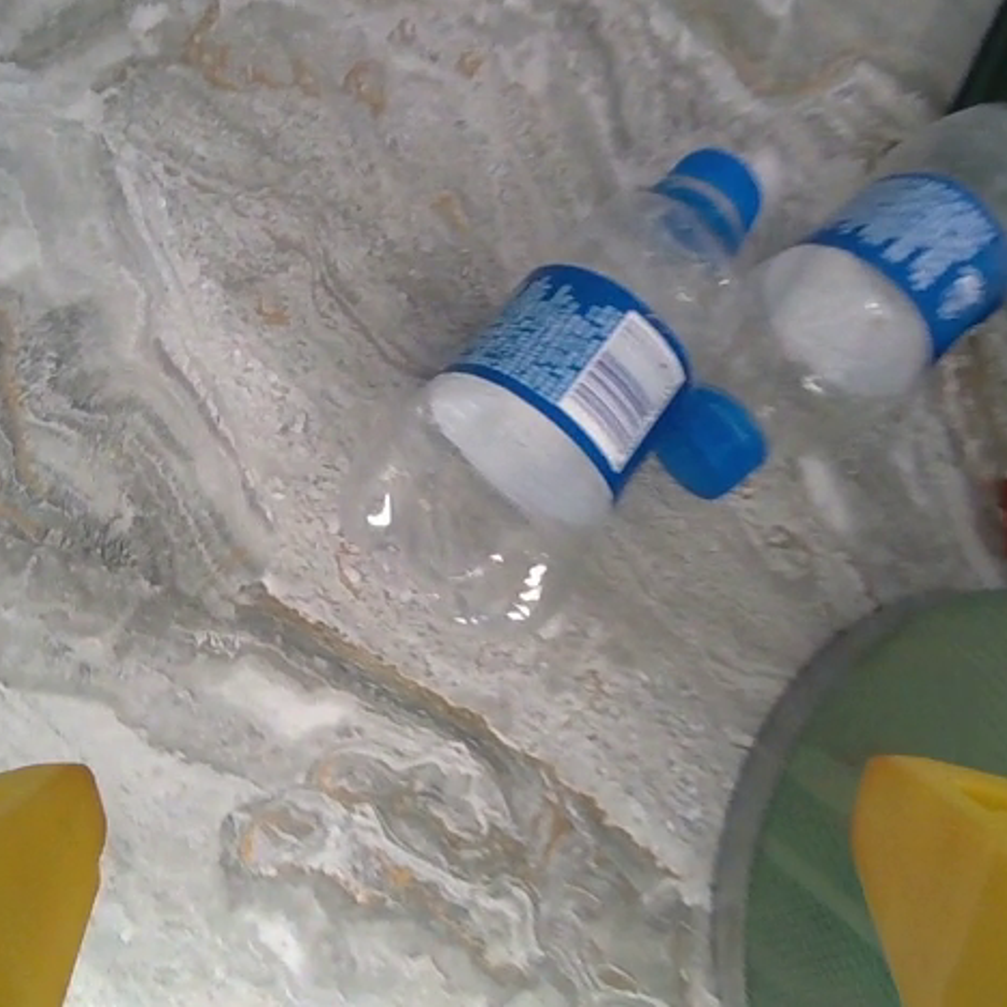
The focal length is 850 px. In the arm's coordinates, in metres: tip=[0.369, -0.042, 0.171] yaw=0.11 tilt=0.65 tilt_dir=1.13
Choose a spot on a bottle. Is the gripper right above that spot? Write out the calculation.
Bottle: pixel (971, 209)
Going straight down, the gripper lands at: (278, 669)
Error right in the picture ≈ 0.186 m
Error up in the picture ≈ 0.130 m
Picture right, in the arm's axes = (cos(yaw), sin(yaw)) = (cos(0.11), sin(0.11)) = (0.994, 0.110)
Picture up, in the arm's axes = (-sin(yaw), cos(yaw)) = (-0.110, 0.994)
Move = error right × picture right + error up × picture up = 0.186 × (0.994, 0.110) + 0.130 × (-0.110, 0.994) = (0.171, 0.150) m
Goal = tip + move = (0.369, -0.042) + (0.171, 0.150) = (0.540, 0.108) m
Length of the move = √(0.171² + 0.150²) = 0.227 m
Lined up (within 0.02 m)? 0.227 ≥ 0.02, so no
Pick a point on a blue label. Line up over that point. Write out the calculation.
Blue label: pixel (922, 231)
Going straight down, the gripper lands at: (278, 669)
Error right in the picture ≈ 0.173 m
Error up in the picture ≈ 0.123 m
Picture right, in the arm's axes = (cos(yaw), sin(yaw)) = (cos(0.11), sin(0.11)) = (0.994, 0.110)
Picture up, in the arm's axes = (-sin(yaw), cos(yaw)) = (-0.110, 0.994)
Move = error right × picture right + error up × picture up = 0.173 × (0.994, 0.110) + 0.123 × (-0.110, 0.994) = (0.158, 0.141) m
Goal = tip + move = (0.369, -0.042) + (0.158, 0.141) = (0.527, 0.099) m
Length of the move = √(0.158² + 0.141²) = 0.212 m
Lined up before the move (within 0.02 m)? 0.212 ≥ 0.02, so no
